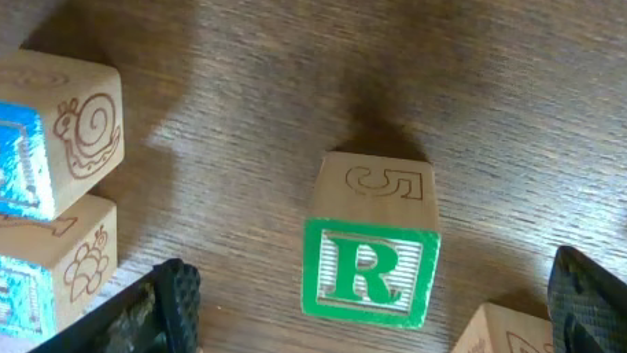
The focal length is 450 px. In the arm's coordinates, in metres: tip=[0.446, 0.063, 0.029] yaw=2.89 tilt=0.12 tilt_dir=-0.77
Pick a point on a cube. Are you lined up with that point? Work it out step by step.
Cube: pixel (372, 239)
Where the gripper would land: (357, 264)
Gap right in the picture ≈ 0.003 m
Gap up in the picture ≈ 0.007 m
Picture right, in the arm's axes = (cos(yaw), sin(yaw)) = (cos(2.89), sin(2.89)) = (-0.969, 0.249)
Picture up, in the arm's axes = (-sin(yaw), cos(yaw)) = (-0.249, -0.969)
Move = gap right × picture right + gap up × picture up = 0.003 × (-0.969, 0.249) + 0.007 × (-0.249, -0.969) = (-0.005, -0.006) m
New position = tip + move = (0.446, 0.063) + (-0.005, -0.006) = (0.441, 0.057) m
Distance to move = √((-0.005)² + (-0.006)²) = 0.008 m
Lined up (within 0.02 m)? 0.008 < 0.02, so yes
